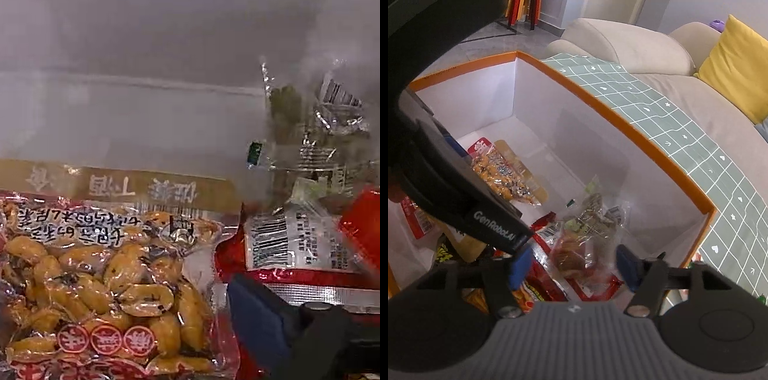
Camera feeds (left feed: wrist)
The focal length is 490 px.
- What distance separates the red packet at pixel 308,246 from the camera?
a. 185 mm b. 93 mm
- a. 185 mm
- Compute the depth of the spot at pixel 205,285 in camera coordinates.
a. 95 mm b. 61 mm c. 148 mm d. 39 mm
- c. 148 mm
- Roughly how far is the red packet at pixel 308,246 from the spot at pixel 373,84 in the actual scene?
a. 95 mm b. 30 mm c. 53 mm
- a. 95 mm
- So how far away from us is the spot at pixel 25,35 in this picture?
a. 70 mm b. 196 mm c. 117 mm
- b. 196 mm
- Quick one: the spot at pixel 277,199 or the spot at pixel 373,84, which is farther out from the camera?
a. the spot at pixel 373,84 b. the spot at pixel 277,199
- a. the spot at pixel 373,84
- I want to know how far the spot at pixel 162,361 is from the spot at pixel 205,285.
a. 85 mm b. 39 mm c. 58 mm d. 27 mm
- d. 27 mm
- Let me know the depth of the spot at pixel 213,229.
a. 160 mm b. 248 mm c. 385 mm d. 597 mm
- a. 160 mm
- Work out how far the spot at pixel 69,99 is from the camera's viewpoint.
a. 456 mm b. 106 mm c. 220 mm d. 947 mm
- c. 220 mm
